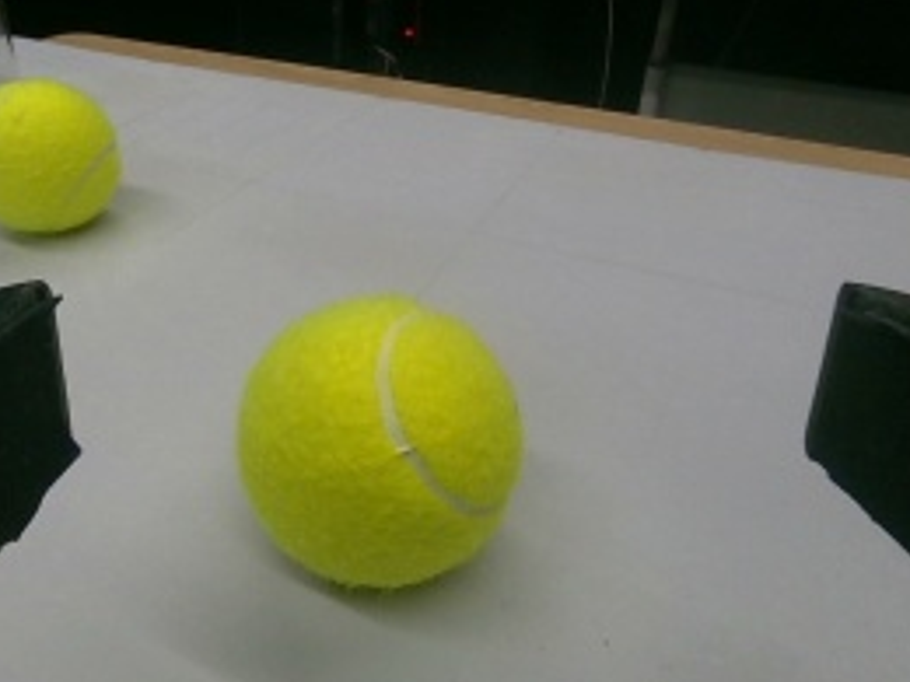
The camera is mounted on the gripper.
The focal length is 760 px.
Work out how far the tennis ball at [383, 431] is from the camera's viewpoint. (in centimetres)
about 14.9 centimetres
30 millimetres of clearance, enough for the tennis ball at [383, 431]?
no
